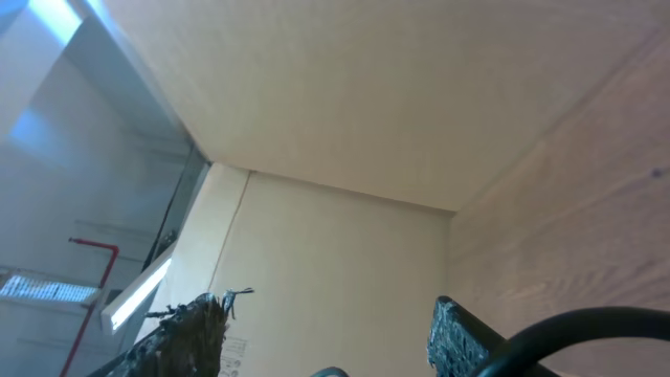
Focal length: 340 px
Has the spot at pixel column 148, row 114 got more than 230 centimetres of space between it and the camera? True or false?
true
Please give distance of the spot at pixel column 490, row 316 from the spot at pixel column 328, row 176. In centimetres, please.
~53.1 centimetres
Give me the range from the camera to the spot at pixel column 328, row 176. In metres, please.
~0.977 metres
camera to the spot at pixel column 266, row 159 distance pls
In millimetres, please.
~957 millimetres
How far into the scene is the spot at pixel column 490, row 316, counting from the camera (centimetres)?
~69.1 centimetres
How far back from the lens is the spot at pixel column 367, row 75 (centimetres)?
~56.1 centimetres
